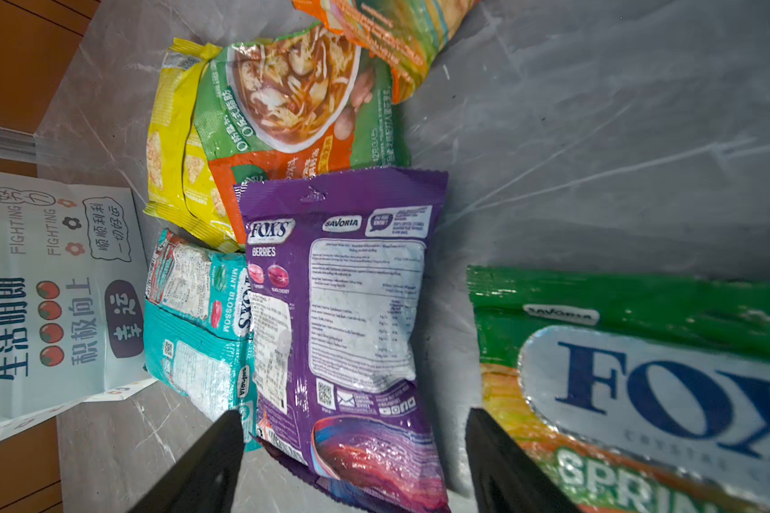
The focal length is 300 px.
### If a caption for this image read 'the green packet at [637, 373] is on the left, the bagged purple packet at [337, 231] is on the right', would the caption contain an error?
yes

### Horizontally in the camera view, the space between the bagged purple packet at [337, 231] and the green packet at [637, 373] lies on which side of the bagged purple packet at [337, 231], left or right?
right

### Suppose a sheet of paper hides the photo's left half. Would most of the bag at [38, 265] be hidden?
yes

